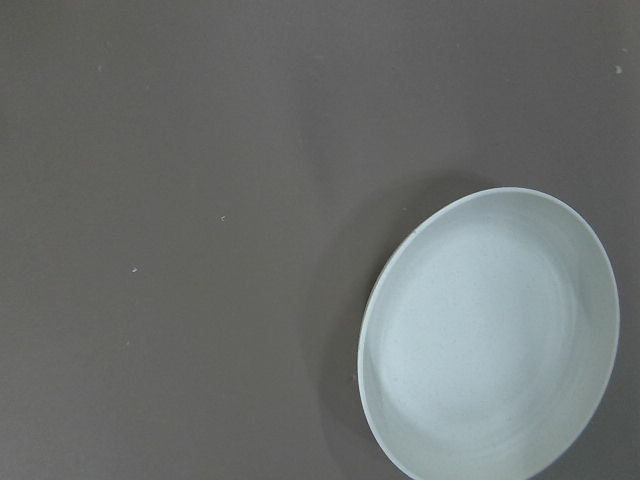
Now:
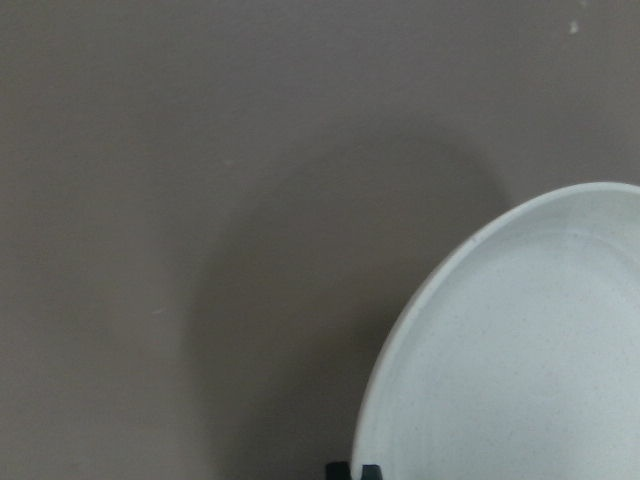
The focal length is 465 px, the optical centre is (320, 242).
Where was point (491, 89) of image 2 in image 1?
[555, 132]
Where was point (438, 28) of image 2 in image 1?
[514, 103]
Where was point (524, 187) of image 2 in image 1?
[586, 192]
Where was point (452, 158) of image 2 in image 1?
[531, 183]
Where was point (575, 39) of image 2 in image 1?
[616, 81]
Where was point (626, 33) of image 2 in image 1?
out of view
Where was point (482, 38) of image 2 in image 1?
[545, 101]
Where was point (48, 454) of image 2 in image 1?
[326, 375]
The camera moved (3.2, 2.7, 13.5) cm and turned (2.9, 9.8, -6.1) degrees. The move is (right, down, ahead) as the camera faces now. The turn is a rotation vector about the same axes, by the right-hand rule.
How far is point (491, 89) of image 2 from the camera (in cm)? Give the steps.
Same point in image 1: (555, 132)
Lens distortion: small
Corrected for the turn = (555, 132) rotated by (-2.9, -9.8, 6.1) degrees = (469, 183)
Parallax in y = 183 - 89 = 94 px
Pixels from centre = 183 - 242 = -59 px
Depth = (focal length × move down - pixels from centre × move ahead) / parallax = (465 × 2.7 - (-59) × 13.5) / 94 = (1255.5 - (-796.5)) / 94 = 2052 / 94 = 21.8 cm
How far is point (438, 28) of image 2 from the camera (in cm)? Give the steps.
Same point in image 1: (514, 103)
Lens distortion: small
Corrected for the turn = (514, 103) rotated by (-2.9, -9.8, 6.1) degrees = (436, 151)
Parallax in y = 151 - 28 = 123 px
Pixels from centre = 151 - 242 = -91 px
Depth = (focal length × move down - pixels from centre × move ahead) / parallax = (465 × 2.7 - (-91) × 13.5) / 123 = (1255.5 - (-1228.5)) / 123 = 2484 / 123 = 20.2 cm
